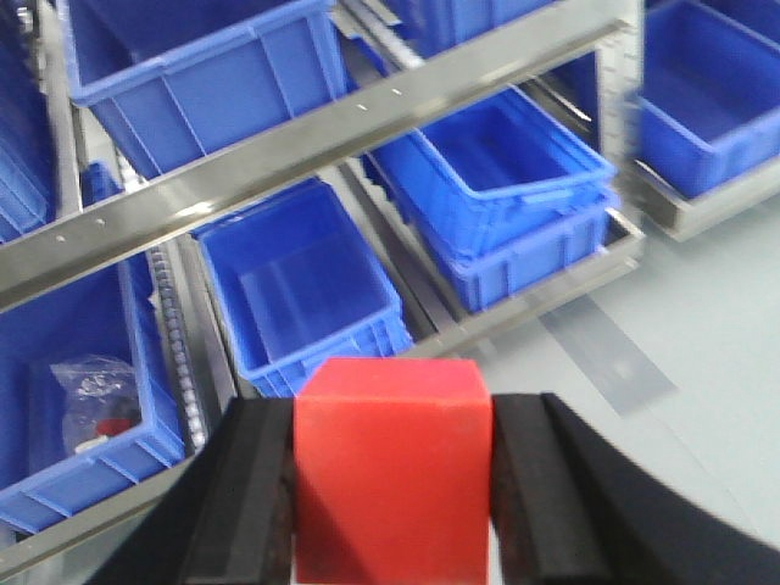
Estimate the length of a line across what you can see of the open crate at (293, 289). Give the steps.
True size: about 31.7 cm
Edge pixels: (224, 317), (377, 257)
Size in the image = sqrt((377 - 224)^2 + (317 - 257)^2) = 164 px
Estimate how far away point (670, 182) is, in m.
1.304
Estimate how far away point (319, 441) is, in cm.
10.3
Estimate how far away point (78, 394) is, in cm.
118.8
